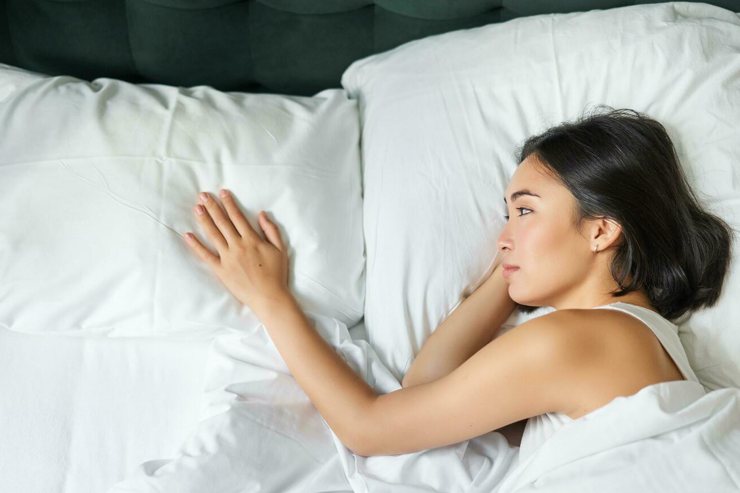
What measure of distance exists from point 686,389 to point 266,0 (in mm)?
1095

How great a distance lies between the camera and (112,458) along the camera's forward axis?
3.66 ft

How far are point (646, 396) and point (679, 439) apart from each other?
73 mm

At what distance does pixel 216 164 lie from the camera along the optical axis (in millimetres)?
1229

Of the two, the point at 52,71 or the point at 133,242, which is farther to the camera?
the point at 52,71

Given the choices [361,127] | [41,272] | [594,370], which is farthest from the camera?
[361,127]

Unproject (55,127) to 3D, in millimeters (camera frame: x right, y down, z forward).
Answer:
(-557, -211, 1215)

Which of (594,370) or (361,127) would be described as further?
(361,127)

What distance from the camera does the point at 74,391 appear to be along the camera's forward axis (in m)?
1.18

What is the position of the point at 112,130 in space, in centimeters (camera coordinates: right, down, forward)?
(-46, -21, 121)

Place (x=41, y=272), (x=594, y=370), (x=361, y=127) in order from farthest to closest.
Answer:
(x=361, y=127)
(x=41, y=272)
(x=594, y=370)

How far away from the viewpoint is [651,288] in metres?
1.16

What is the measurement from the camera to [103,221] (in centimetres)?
117

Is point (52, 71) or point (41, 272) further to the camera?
point (52, 71)

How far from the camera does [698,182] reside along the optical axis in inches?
47.0

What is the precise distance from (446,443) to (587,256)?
383mm

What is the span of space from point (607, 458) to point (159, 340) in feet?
2.60

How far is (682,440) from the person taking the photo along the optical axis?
36.6 inches

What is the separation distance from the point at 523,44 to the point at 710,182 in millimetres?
430

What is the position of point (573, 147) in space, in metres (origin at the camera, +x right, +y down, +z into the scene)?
(0.34, -0.17, 1.17)

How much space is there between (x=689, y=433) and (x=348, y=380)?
1.66 feet

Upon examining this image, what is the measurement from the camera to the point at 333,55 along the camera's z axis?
1.54 metres

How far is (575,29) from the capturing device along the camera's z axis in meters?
1.34
